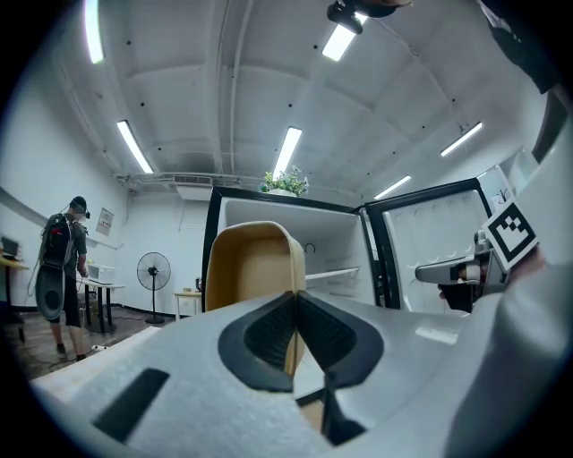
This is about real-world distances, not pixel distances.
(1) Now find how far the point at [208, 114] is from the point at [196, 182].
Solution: ~1.47 meters
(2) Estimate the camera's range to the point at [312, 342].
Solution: Approximately 0.09 meters.
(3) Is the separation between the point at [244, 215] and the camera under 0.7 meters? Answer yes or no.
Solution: yes
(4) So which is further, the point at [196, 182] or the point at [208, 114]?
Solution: The point at [196, 182] is further away.
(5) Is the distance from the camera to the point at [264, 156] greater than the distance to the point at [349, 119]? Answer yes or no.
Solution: yes
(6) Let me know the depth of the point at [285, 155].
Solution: 2.00 meters from the camera.
